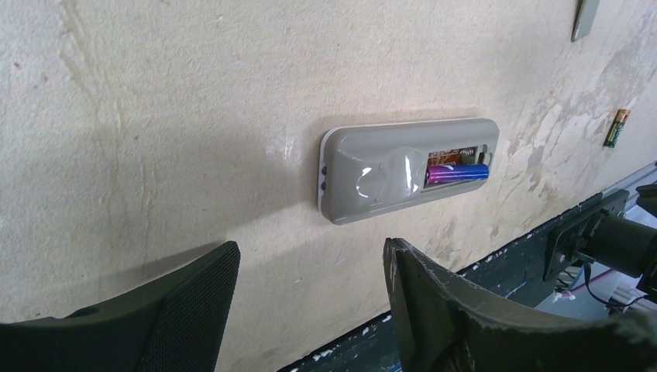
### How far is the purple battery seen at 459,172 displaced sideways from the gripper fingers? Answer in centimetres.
right 8.3 centimetres

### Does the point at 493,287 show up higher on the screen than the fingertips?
no

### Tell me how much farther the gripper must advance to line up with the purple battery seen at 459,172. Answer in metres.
0.057 metres

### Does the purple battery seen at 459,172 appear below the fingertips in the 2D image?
no

